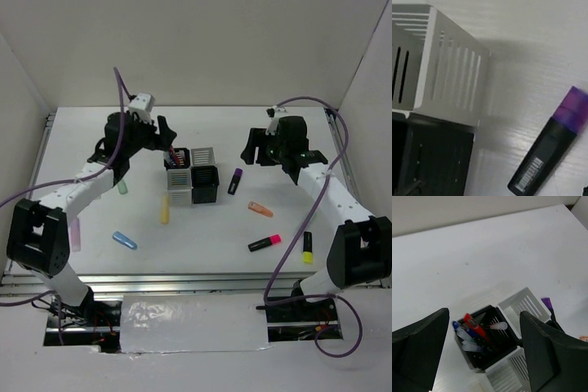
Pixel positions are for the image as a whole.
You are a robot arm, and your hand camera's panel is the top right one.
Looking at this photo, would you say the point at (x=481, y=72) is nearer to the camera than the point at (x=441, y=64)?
no
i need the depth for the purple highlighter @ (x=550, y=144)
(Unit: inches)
12.0
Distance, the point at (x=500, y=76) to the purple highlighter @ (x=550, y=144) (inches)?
3.3
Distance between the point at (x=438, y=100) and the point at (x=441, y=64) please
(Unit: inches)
1.0
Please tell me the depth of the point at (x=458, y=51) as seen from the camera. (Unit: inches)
11.8
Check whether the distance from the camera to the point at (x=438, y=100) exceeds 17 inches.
no
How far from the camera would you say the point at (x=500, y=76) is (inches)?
13.7
